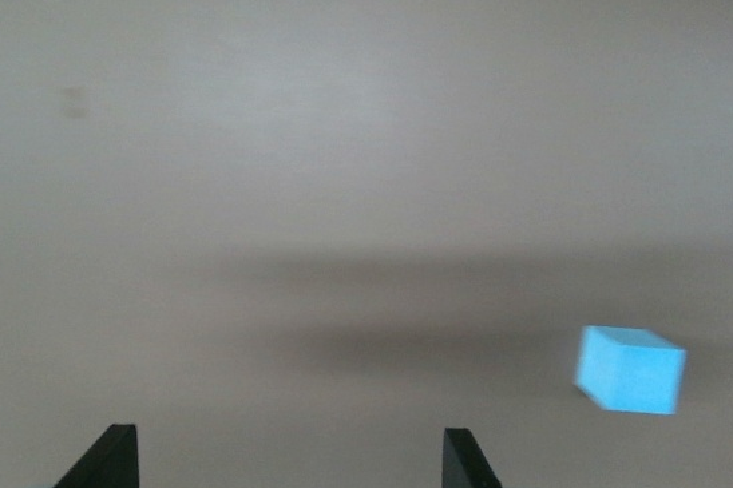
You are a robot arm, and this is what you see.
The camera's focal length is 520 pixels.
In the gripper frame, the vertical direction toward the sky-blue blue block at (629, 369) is down.
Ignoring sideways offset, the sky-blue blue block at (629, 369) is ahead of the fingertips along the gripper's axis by 0.279 m.
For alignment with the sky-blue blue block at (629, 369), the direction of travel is right.
